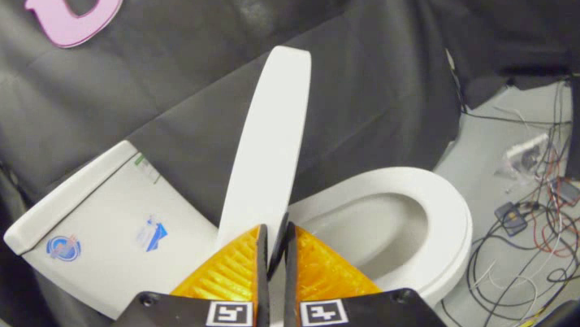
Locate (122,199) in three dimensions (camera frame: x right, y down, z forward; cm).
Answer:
(-25.3, 7.3, 34.7)

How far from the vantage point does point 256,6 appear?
0.566 metres

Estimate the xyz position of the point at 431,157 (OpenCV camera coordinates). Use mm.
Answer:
(528, -9, 895)

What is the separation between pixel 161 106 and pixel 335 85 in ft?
1.554

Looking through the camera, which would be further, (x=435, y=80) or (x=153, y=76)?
(x=435, y=80)

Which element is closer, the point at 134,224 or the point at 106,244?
the point at 106,244

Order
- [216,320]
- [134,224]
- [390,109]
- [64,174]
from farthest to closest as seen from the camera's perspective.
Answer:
1. [390,109]
2. [64,174]
3. [134,224]
4. [216,320]

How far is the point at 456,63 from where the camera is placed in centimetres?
82.0

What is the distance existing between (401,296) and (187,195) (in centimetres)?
67.5

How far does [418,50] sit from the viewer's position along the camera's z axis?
739 mm

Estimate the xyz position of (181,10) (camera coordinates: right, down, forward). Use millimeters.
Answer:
(-269, -424, 511)

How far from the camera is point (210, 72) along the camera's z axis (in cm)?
60.0

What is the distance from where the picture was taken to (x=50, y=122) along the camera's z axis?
18.92 inches

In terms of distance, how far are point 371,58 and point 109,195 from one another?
2.542 ft

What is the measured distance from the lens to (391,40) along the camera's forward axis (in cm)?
71.8

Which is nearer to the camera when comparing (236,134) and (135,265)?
(135,265)

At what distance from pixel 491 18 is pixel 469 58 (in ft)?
0.707

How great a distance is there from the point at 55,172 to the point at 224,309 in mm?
751

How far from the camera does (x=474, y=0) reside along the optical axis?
1.974 ft

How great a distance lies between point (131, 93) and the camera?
552mm

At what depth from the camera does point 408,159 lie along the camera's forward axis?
870 millimetres

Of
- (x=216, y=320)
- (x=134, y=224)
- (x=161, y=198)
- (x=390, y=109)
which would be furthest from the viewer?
(x=390, y=109)

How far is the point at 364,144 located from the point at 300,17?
469mm
